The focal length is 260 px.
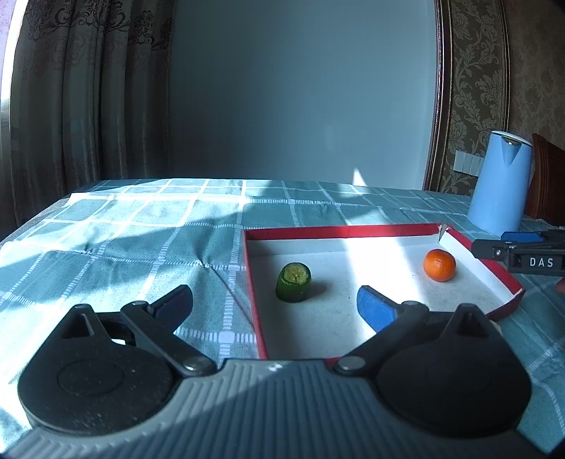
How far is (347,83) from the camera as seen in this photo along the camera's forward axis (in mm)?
969

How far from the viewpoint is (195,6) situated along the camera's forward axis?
917mm

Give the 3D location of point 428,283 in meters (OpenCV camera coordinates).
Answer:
(0.186, 0.073, 0.274)

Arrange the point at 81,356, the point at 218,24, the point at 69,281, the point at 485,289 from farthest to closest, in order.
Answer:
the point at 218,24
the point at 485,289
the point at 69,281
the point at 81,356

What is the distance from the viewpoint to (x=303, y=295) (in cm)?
23.9

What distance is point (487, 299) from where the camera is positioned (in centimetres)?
23.9

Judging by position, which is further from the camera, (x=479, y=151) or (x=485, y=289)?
(x=479, y=151)

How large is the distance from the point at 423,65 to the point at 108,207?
1229 mm

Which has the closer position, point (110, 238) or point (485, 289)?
point (485, 289)

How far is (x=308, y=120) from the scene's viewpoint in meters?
1.064

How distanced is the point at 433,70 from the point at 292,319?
113.4 cm

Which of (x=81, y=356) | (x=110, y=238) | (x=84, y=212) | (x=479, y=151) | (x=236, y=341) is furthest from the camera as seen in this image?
(x=479, y=151)

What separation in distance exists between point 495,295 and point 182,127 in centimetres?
130.7

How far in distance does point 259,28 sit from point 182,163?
75.3 centimetres

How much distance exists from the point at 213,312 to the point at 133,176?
104.9cm

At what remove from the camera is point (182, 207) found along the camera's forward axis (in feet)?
1.434

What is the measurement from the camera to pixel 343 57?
3.042 ft

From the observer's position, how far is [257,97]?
1062 mm

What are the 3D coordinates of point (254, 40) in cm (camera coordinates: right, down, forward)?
(-9.2, -81.6, 96.4)

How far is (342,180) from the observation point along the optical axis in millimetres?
1134

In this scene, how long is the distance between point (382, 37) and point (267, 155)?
0.765m

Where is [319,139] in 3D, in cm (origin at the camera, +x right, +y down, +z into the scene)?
(19.0, -36.5, 108.6)

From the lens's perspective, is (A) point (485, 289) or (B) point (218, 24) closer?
(A) point (485, 289)
